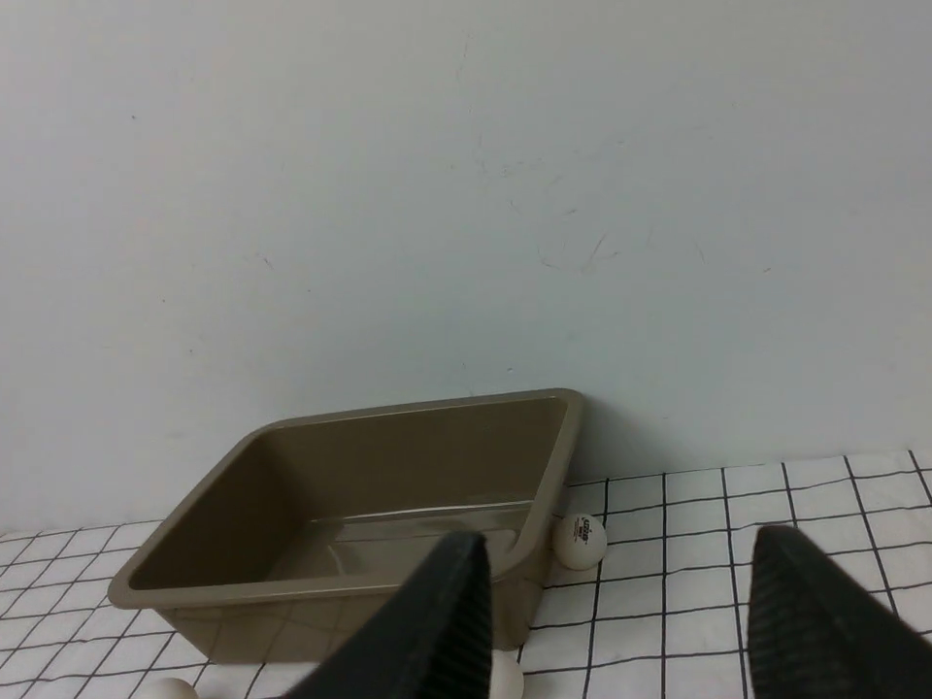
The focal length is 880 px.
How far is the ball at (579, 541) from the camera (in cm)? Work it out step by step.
Actual size ≈ 3.9 cm
Endpoints: (579, 515), (579, 569)
Apparent size = 569 - 515 = 54 px
Distance from the camera = focal length · actual size / apparent size = 880 · 3.9 / 54 = 63.6 cm
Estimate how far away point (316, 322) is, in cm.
71.3
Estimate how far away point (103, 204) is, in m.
0.686
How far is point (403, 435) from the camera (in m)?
0.733
